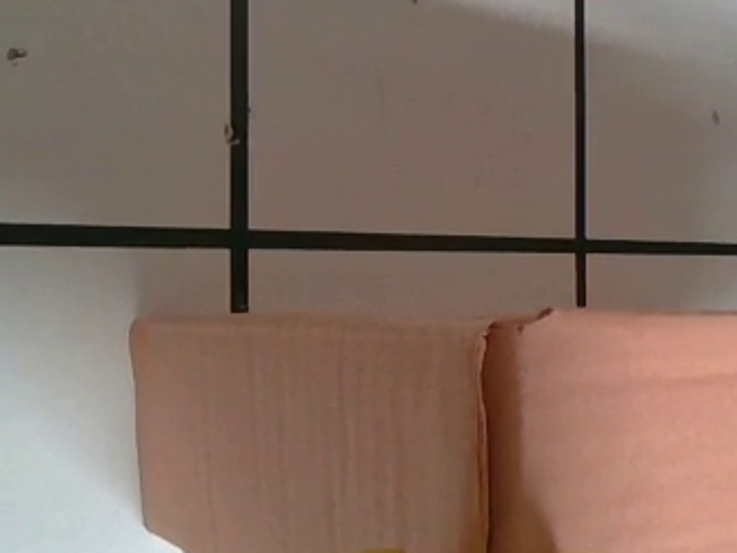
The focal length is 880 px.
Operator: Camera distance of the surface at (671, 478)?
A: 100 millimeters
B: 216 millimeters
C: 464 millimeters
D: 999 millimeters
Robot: A: 100 millimeters
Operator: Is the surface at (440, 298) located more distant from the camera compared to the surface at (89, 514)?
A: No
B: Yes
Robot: B: Yes
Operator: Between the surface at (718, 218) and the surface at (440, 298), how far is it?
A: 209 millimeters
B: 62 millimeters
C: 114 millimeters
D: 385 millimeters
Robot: C: 114 millimeters
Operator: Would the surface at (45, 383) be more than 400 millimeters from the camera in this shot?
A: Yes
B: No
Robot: B: No
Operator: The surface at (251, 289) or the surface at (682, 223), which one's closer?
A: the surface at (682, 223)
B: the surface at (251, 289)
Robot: B: the surface at (251, 289)
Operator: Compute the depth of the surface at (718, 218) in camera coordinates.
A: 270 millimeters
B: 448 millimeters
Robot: A: 270 millimeters
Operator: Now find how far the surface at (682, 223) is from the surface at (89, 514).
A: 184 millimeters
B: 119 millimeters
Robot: A: 184 millimeters
